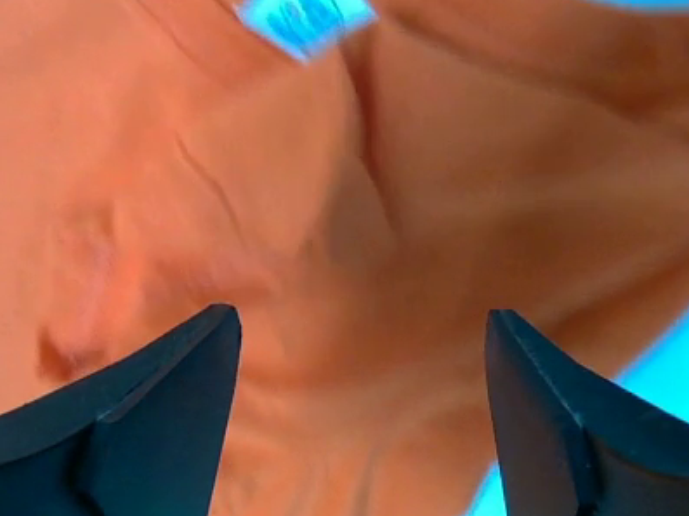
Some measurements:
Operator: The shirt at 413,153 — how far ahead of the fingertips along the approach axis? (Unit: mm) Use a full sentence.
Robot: The shirt at 413,153 lies ahead of the gripper tips, along the gripper axis, by 59 mm.
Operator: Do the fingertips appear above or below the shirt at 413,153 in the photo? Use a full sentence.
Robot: The fingertips appear below the shirt at 413,153 in the photo.
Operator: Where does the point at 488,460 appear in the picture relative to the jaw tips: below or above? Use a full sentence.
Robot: The point at 488,460 appears below the jaw tips in the picture.
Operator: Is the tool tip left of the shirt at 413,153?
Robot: Yes
